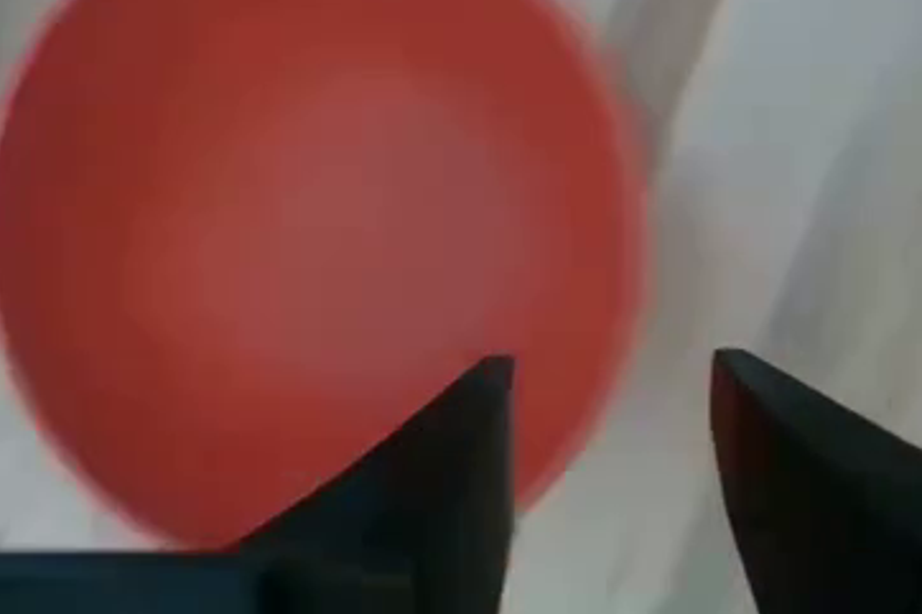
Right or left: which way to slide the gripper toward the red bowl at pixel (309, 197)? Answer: My answer: left.
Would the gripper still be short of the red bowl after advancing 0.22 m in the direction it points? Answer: No.
